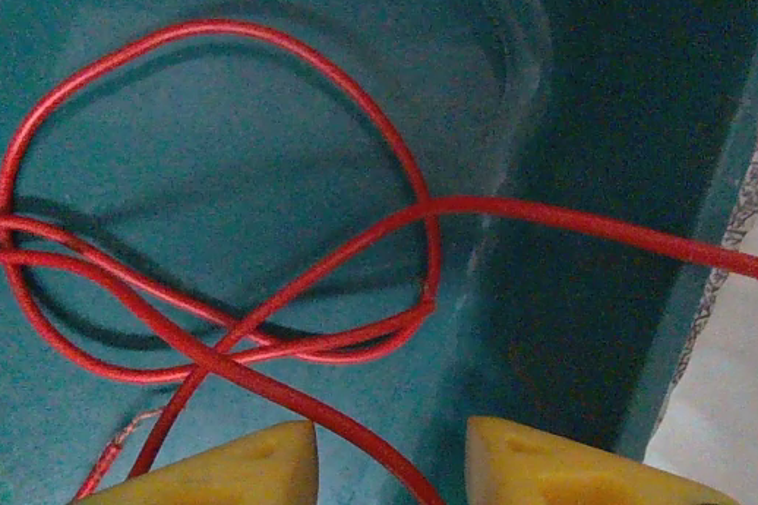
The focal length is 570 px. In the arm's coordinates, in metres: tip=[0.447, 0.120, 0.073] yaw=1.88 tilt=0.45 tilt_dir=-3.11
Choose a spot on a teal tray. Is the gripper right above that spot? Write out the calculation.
Teal tray: at (568, 40)
Where the gripper would land: (364, 368)
Error right in the picture ~ 0.051 m
Error up in the picture ~ 0.080 m
Picture right, in the arm's axes = (cos(yaw), sin(yaw)) = (cos(1.88), sin(1.88)) = (-0.304, 0.953)
Picture up, in the arm's axes = (-sin(yaw), cos(yaw)) = (-0.953, -0.304)
Move = error right * picture right + error up * picture up = 0.051 * (-0.304, 0.953) + 0.080 * (-0.953, -0.304) = (-0.092, 0.024) m
Goal = tip + move = (0.447, 0.120) + (-0.092, 0.024) = (0.355, 0.144) m
Length of the move = sqrt((-0.092)**2 + 0.024**2) = 0.095 m
Lined up (within 0.02 m)? 0.095 >= 0.02, so no
